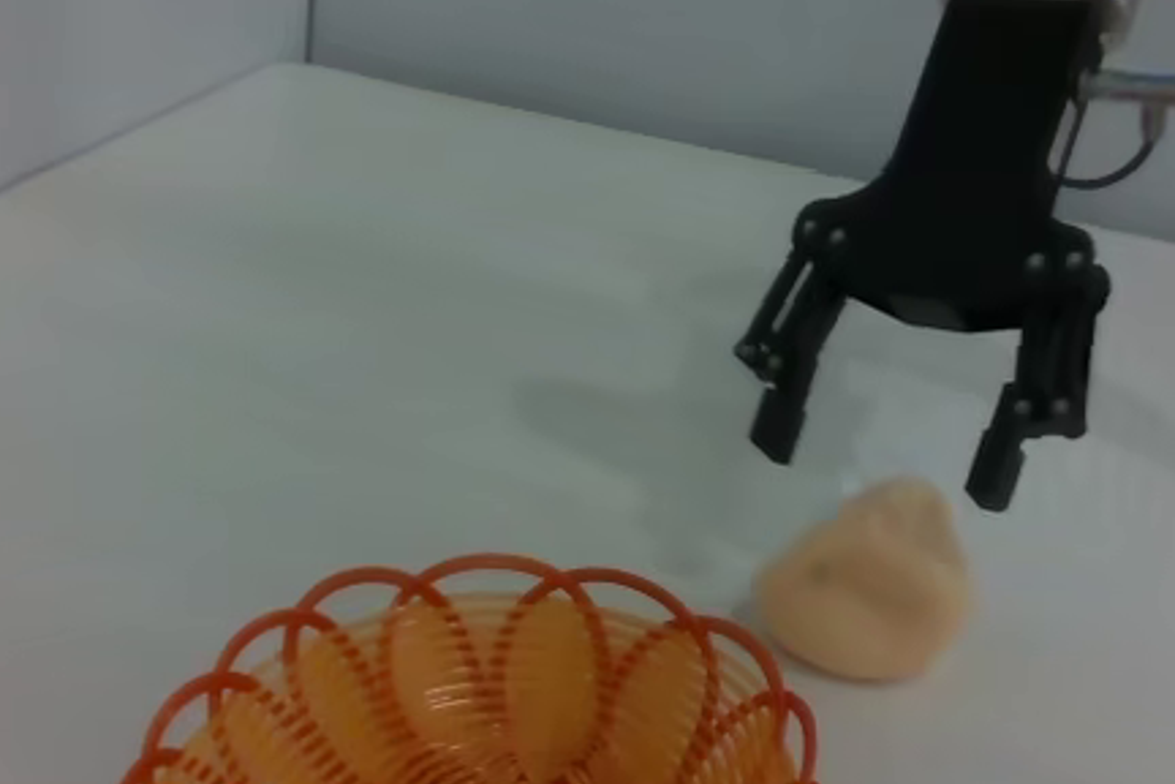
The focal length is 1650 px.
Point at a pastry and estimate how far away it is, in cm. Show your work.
Location: (869, 589)
Opposite edges: (798, 659), (953, 526)
Apparent size = sqrt((953 - 798)**2 + (659 - 526)**2) = 204 px
Physical size ~ 5.9 cm
Depth = focal length * physical size / apparent size = 1650 * 5.9 / 204 = 47.7 cm
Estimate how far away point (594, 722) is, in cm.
43.2
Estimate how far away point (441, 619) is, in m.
0.436
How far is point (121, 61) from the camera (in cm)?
79.3
